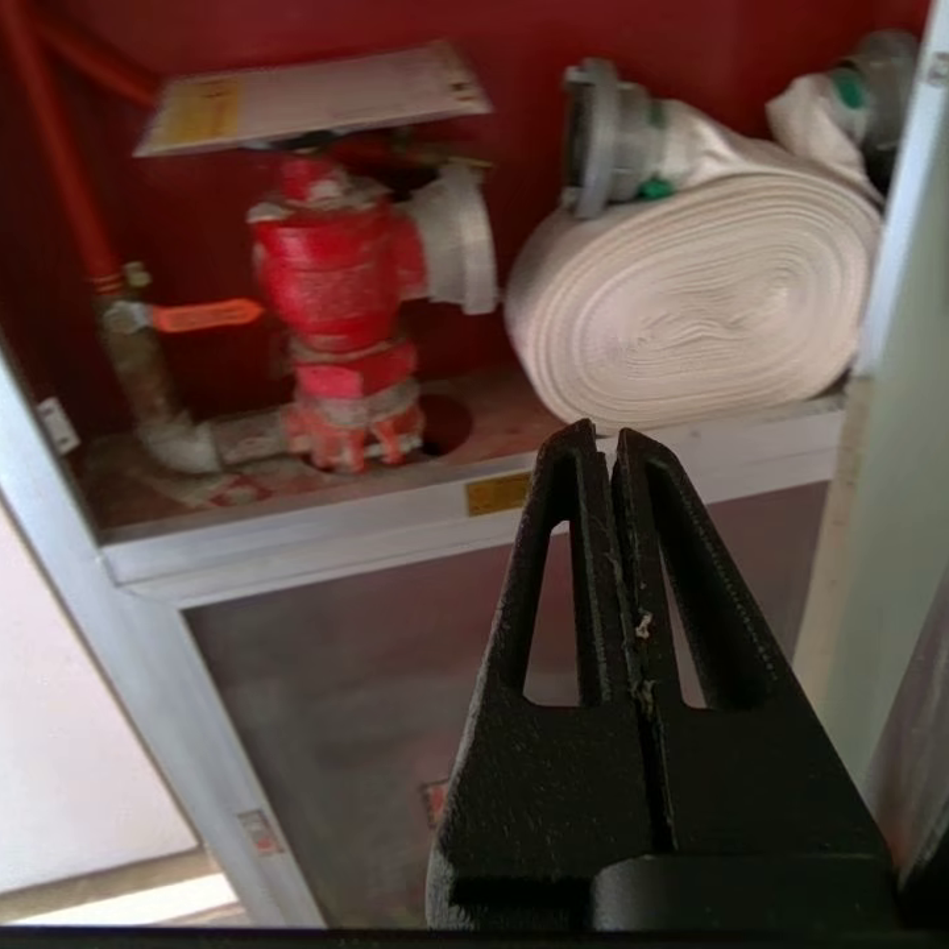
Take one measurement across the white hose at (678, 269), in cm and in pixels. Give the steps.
Physical size ≈ 26.2 cm
Endpoints: (520, 256), (868, 286)
Size in the image = sqrt((868 - 520)^2 + (286 - 256)^2) = 349 px
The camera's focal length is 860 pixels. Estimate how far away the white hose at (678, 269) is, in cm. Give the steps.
Depth = focal length * physical size / size in the image = 860 * 26.2 / 349 = 64.6 cm
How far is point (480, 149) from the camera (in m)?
0.650
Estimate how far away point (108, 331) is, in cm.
58.2
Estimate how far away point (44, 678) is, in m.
0.971
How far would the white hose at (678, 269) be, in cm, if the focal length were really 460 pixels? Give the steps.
Depth = focal length * physical size / size in the image = 460 * 26.2 / 349 = 34.5 cm
